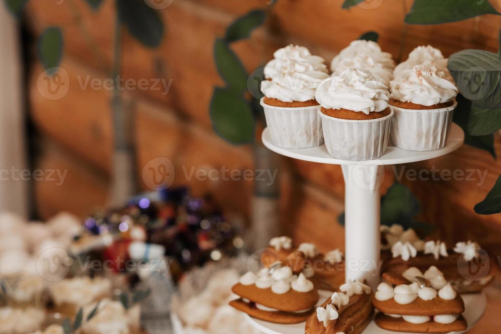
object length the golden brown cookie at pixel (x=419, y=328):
3.4 inches
